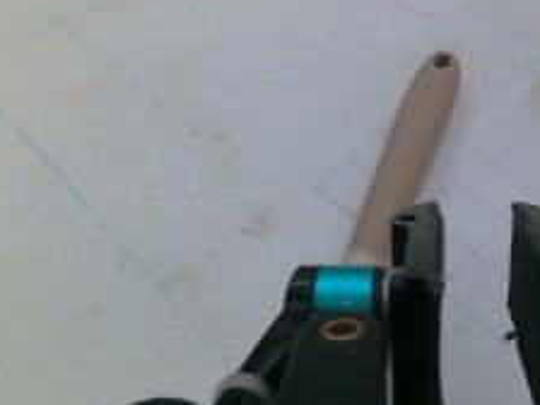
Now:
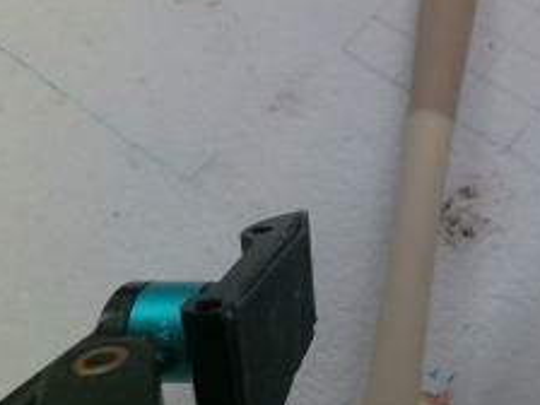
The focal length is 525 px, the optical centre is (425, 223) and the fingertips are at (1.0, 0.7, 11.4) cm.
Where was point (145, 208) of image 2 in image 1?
[120, 308]
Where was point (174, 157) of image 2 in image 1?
[155, 267]
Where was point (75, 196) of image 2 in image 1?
[68, 291]
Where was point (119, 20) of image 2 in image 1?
[143, 146]
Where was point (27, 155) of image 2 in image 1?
[42, 252]
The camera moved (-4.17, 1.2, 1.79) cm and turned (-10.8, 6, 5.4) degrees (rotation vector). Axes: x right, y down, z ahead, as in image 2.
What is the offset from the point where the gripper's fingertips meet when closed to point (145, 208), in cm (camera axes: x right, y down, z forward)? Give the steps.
Match in image 1: (120, 308)
Lens distortion: small
With the camera's turn undone = (120, 308) rotated by (10.8, -6, -5.4) degrees = (53, 243)
Disparity in x = 53 - 145 = -92 px
Pixels from centre = 53 - 425 = -372 px
Depth = (focal length · move right - pixels from centre · move ahead) / disparity = (525 · (-4.17) - (-372) · 1.79) / (-92) = (-2189.25 - (-665.88)) / (-92) = -1523.37 / (-92) = 16.6 cm
Right of the camera = (x - centre x) · depth / focal length = (145 - 425) · 16.6 / 525 = -8.9 cm
Down from the camera = (y - centre y) · depth / focal length = (208 - 223) · 16.6 / 525 = -0.5 cm
From the fingertips = (right, down, depth) - fingertips = (-8.9, -0.5, 16.6) - (1.0, 0.7, 11.4) = (-9.9, -1.2, 5.2) cm
Would closing now pinch that exact spot? no
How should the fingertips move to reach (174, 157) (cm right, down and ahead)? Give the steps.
Match in image 1: (155, 267)
Lens distortion: small
With the camera's turn undone = (155, 267) rotated by (10.8, -6, -5.4) degrees = (83, 197)
Disparity in x = 83 - 174 = -91 px
Pixels from centre = 83 - 425 = -342 px
Depth = (focal length · move right - pixels from centre · move ahead) / disparity = (525 · (-4.17) - (-342) · 1.79) / (-91) = (-2189.25 - (-612.18)) / (-91) = -1577.07 / (-91) = 17.3 cm
Right of the camera = (x - centre x) · depth / focal length = (174 - 425) · 17.3 / 525 = -8.3 cm
Down from the camera = (y - centre y) · depth / focal length = (157 - 223) · 17.3 / 525 = -2.2 cm
From the fingertips = (right, down, depth) - fingertips = (-8.3, -2.2, 17.3) - (1.0, 0.7, 11.4) = (-9.3, -2.9, 5.9) cm
Would closing now pinch that exact spot? no
